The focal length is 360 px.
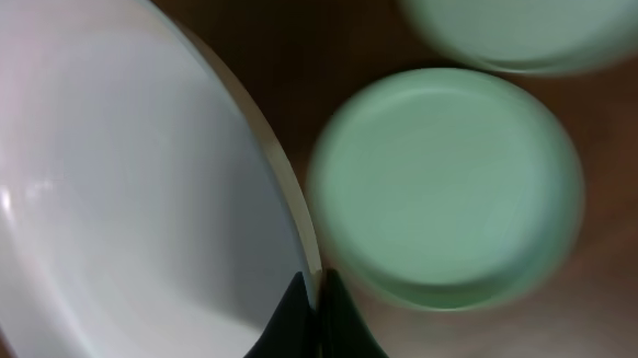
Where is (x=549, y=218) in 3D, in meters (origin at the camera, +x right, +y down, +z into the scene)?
(0.171, 0.029, 0.266)

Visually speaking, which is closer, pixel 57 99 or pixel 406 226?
pixel 57 99

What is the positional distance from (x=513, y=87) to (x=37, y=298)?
325 mm

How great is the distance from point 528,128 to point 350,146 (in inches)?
5.47

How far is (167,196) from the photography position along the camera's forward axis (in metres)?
0.125

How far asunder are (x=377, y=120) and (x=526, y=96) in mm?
115

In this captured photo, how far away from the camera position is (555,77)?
0.875ft

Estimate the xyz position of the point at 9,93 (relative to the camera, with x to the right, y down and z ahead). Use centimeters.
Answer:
(-11.6, -3.2, 12.9)

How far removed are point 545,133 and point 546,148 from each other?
12mm

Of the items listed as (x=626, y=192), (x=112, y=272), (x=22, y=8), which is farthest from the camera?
(x=626, y=192)

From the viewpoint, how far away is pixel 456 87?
11.27 inches

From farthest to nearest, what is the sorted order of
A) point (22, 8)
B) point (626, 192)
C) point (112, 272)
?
point (626, 192)
point (112, 272)
point (22, 8)

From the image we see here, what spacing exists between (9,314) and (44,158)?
76 mm

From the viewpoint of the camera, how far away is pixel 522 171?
10.72 inches

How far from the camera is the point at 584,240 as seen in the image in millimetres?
259

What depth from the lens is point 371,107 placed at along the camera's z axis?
30.6 centimetres

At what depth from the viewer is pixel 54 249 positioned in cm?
14.9

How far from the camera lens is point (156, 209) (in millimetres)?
129

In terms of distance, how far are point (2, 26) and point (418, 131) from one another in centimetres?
26.0

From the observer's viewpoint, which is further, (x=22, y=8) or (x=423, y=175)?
(x=423, y=175)

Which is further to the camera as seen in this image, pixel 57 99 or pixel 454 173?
pixel 454 173

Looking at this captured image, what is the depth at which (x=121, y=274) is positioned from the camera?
0.467ft

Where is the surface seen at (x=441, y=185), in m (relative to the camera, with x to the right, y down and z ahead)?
(0.099, 0.005, 0.289)
